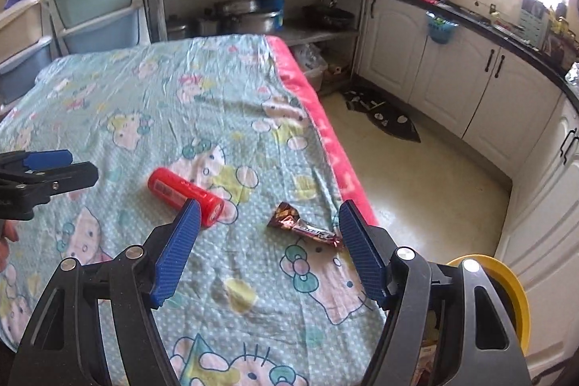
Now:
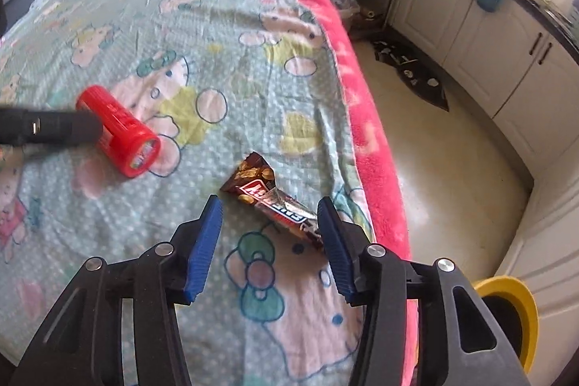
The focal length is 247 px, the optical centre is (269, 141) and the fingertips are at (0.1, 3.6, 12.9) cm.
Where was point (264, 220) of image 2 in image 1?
[297, 237]
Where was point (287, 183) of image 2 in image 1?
[305, 216]
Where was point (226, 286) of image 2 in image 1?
[283, 277]
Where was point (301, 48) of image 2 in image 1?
[295, 129]
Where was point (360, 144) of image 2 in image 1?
[342, 187]
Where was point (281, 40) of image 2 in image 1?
[280, 125]
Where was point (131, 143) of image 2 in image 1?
[210, 205]
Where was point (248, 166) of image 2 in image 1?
[282, 210]
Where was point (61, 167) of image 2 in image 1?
[144, 227]
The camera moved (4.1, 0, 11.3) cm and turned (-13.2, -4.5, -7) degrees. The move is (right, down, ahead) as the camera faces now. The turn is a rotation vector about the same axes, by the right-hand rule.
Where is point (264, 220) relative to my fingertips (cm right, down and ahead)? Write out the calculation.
Match in image 1: (297, 237)
Lens distortion: small
Without the rotation = (297, 237) rotated by (13.2, 4.5, 7) degrees = (307, 180)
Disparity in x = 307 - 264 = 43 px
Pixels from centre = 307 - 269 = 38 px
Depth = (focal length * move right - pixels from centre * move ahead) / disparity = (247 * 4.1 - 38 * 11.3) / 43 = (1012.7 - 429.4) / 43 = 583.3 / 43 = 13.6 cm
Right of the camera: about -0.3 cm
Down from the camera: about 4.5 cm
From the fingertips = (right, down, depth) - fingertips = (-0.3, 4.5, 13.6) - (0.1, 3.6, 12.9) = (-0.4, 0.9, 0.7) cm
Would closing now pinch that exact spot? yes
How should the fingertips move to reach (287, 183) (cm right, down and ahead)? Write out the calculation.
Match in image 1: (305, 216)
Lens distortion: small
Without the rotation = (305, 216) rotated by (13.2, 4.5, 7) degrees = (317, 162)
Disparity in x = 317 - 287 = 30 px
Pixels from centre = 317 - 269 = 48 px
Depth = (focal length * move right - pixels from centre * move ahead) / disparity = (247 * 4.1 - 48 * 11.3) / 30 = (1012.7 - 542.4) / 30 = 470.3 / 30 = 15.7 cm
Right of the camera = (x - centre x) * depth / focal length = (287 - 269) * 15.7 / 247 = 1.1 cm
Down from the camera = (y - centre y) * depth / focal length = (183 - 141) * 15.7 / 247 = 2.7 cm
From the fingertips = (right, down, depth) - fingertips = (1.1, 2.7, 15.7) - (0.1, 3.6, 12.9) = (1.0, -0.9, 2.8) cm
Would closing now pinch that exact spot? no
